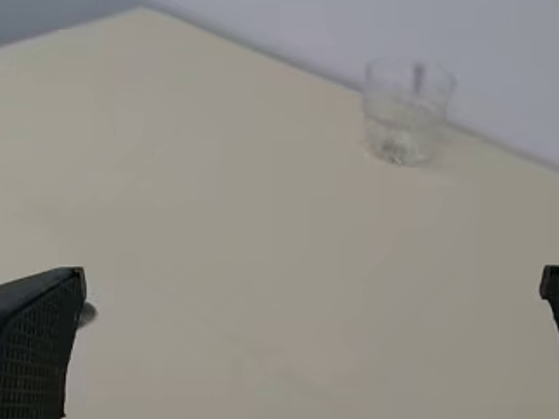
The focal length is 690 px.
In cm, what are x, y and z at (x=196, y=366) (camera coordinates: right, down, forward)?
(-5.2, 9.7, 41.8)

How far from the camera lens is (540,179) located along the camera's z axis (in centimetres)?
65.0

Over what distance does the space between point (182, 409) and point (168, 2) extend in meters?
0.649

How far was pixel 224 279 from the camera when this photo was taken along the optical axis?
48.8 centimetres

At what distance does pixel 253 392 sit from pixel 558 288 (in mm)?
324

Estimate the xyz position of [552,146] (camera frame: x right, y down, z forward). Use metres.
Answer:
(0.263, -0.061, 0.671)

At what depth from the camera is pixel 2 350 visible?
71mm

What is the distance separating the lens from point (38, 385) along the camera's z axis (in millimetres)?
81

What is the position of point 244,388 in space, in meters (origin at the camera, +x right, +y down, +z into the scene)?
(-0.021, 0.108, 0.408)

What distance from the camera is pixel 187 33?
863 mm

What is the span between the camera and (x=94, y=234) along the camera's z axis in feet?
1.693

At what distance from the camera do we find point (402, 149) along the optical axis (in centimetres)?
64.2

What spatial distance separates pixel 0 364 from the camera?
0.070m

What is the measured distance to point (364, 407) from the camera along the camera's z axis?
1.330 feet
